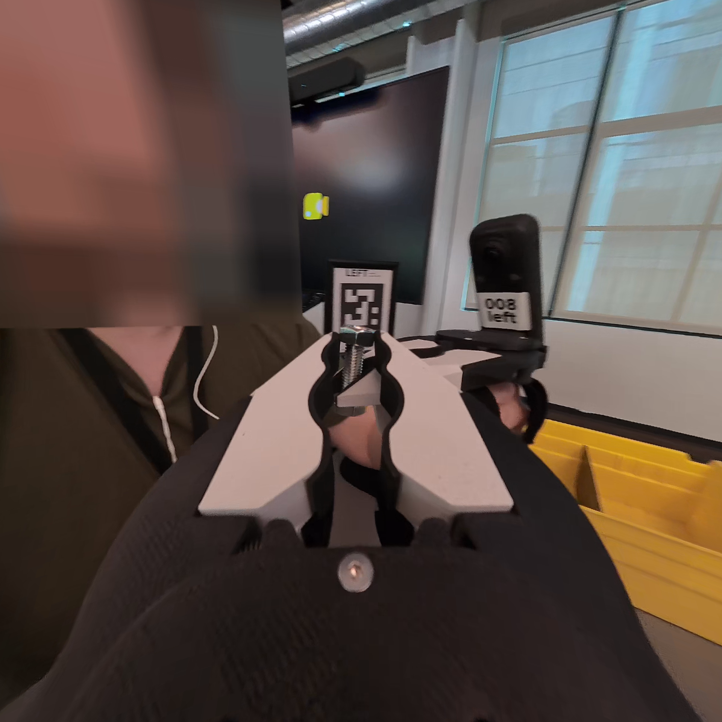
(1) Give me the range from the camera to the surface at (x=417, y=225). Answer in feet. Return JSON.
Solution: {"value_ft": 4.7}
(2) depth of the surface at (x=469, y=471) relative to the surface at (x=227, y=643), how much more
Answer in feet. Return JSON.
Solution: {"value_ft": 0.1}
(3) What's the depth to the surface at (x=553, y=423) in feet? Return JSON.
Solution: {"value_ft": 1.6}
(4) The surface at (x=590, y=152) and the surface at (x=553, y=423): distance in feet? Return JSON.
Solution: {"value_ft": 9.0}
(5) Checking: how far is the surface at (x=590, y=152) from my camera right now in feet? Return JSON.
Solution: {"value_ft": 7.3}
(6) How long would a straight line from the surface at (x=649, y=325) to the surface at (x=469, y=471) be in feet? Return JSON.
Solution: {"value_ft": 9.9}
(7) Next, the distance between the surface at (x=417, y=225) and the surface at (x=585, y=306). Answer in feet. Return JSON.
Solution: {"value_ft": 6.0}
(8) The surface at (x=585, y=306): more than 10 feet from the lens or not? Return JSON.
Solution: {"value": false}
